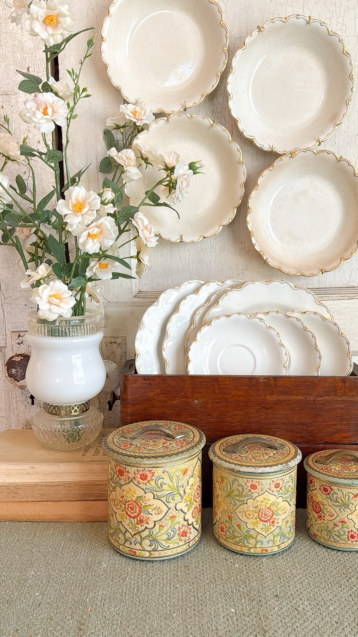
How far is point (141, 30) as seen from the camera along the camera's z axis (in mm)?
1137

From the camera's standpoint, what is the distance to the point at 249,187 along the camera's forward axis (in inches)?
46.8

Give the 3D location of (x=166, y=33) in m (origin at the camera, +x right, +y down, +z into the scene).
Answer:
(-0.03, -0.62, 1.14)

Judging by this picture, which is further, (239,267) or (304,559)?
(239,267)

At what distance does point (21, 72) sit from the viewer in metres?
0.96

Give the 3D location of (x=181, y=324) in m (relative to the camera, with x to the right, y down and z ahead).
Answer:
(0.01, 0.01, 1.08)

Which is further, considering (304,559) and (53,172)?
(53,172)

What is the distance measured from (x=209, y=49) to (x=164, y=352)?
0.67m

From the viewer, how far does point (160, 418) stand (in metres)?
0.98

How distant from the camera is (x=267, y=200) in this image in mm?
1172

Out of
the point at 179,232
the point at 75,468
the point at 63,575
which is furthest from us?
the point at 179,232

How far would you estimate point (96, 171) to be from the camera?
1.19 metres

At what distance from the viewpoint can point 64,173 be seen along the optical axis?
3.94 feet

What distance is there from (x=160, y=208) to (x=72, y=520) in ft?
2.26

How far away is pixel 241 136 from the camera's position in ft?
3.86

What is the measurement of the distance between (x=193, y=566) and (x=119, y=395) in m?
0.48

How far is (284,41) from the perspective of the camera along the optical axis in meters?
1.14

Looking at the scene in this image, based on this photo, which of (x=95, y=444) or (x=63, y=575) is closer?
(x=63, y=575)

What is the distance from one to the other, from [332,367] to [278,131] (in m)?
0.54

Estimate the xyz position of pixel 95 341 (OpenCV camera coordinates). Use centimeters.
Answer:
(-17, 5, 102)

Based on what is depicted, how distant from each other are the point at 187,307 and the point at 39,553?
0.55 m

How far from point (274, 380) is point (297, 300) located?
0.74 feet

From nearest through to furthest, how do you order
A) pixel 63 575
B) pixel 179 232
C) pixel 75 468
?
pixel 63 575 → pixel 75 468 → pixel 179 232
